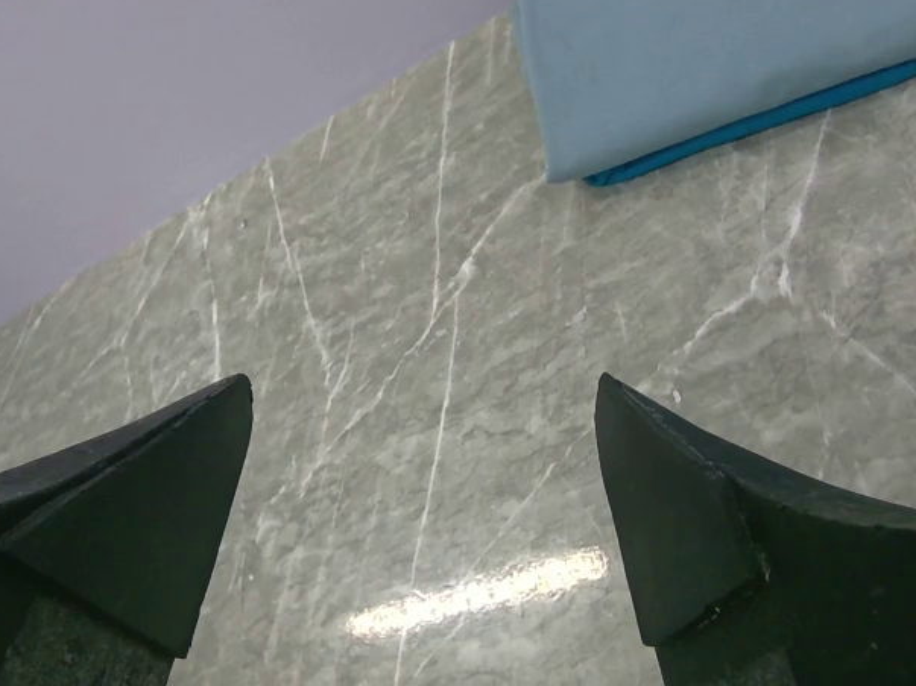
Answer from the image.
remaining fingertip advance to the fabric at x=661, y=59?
29.7 centimetres
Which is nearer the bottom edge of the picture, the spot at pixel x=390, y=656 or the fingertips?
the spot at pixel x=390, y=656
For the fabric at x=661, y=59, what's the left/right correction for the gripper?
right by 14.6 centimetres
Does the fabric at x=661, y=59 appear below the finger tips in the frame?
no
